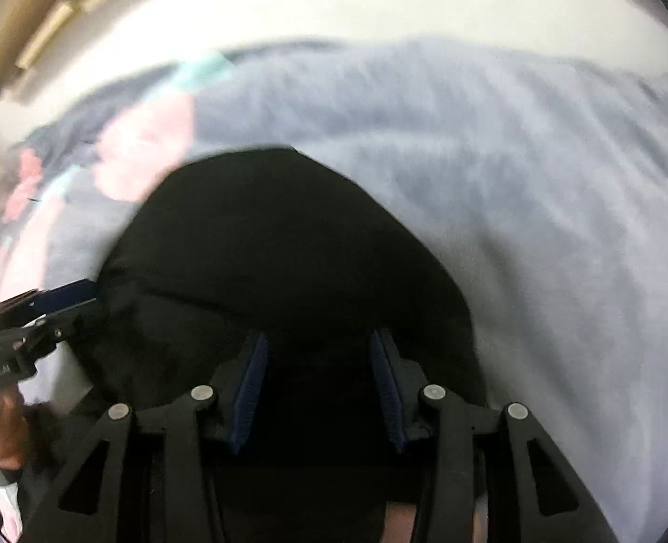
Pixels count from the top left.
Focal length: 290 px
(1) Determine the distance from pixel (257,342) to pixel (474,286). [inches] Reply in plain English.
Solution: The direct distance between pixel (257,342) and pixel (474,286) works out to 5 in.
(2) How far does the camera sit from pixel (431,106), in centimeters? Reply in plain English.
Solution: Looking through the camera, pixel (431,106) is about 23 cm away.
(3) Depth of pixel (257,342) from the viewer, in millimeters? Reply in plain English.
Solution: The z-distance from the camera to pixel (257,342) is 111 mm.
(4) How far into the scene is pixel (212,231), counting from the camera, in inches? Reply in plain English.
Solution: The range from the camera to pixel (212,231) is 7 in.
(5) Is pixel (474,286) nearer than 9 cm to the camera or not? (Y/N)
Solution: N
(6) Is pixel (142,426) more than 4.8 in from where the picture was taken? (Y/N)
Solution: N
